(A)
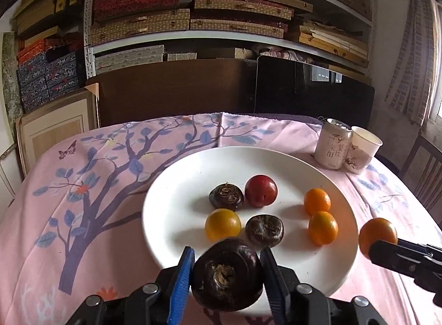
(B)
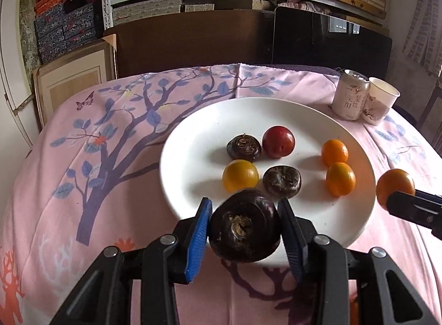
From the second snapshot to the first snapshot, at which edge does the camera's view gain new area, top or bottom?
top
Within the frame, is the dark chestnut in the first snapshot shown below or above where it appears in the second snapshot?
below
